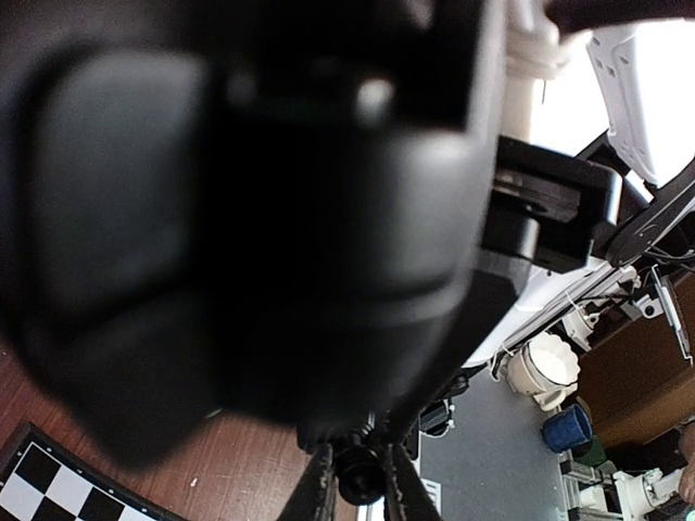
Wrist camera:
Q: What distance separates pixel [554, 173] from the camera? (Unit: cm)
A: The camera is 7.4 cm from pixel [554, 173].
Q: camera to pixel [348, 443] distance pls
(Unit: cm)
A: I'd estimate 9.3 cm.
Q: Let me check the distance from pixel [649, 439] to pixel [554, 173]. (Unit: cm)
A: Just about 317.5 cm.
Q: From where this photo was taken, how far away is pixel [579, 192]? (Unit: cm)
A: Approximately 7.4 cm.
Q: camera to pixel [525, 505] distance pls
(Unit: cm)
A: Estimated at 49.2 cm.
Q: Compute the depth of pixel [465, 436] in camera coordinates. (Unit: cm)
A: About 52.7 cm.
